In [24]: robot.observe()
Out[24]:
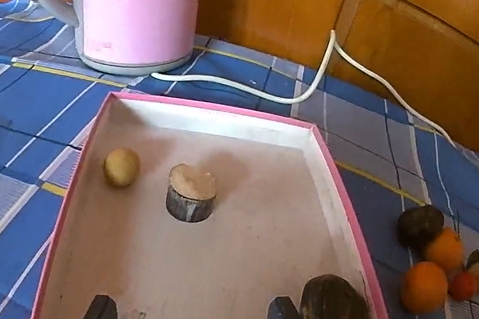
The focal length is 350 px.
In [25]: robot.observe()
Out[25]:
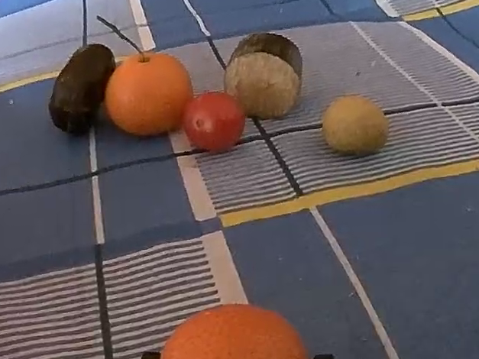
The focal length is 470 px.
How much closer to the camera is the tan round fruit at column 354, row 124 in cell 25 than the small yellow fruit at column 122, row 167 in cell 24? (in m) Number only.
0.048
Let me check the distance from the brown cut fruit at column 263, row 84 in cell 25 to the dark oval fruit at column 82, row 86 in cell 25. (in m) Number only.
0.081
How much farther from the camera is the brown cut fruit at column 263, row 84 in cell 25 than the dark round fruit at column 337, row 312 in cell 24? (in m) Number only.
0.029
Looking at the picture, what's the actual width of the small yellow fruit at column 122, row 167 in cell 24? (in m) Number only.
0.025
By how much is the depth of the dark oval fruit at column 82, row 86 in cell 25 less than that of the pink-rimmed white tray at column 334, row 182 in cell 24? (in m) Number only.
0.051
